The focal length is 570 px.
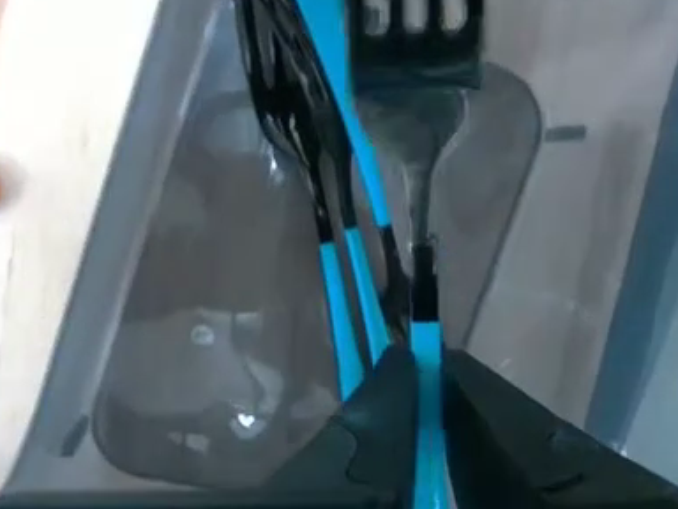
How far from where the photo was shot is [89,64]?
0.589 feet

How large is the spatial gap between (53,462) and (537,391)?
7.08 inches

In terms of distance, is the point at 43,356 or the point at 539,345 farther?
the point at 539,345

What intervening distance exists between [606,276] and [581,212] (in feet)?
0.097

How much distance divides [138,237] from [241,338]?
4.8 centimetres

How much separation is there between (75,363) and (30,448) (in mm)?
32

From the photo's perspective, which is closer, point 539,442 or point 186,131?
point 539,442

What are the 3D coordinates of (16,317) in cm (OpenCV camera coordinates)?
(-10.1, 2.0, 18.6)

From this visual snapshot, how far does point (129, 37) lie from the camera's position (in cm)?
18.1

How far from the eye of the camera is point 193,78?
0.186m

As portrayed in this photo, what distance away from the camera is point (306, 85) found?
178mm

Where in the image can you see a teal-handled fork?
[415, 55]

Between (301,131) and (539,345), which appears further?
(539,345)

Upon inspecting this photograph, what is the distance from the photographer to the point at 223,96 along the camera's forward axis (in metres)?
0.188

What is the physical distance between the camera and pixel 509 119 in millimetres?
208

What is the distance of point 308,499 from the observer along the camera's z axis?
0.035 m

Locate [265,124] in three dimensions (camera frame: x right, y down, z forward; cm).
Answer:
(-2.3, -4.2, 18.9)

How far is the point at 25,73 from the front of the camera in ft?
0.580
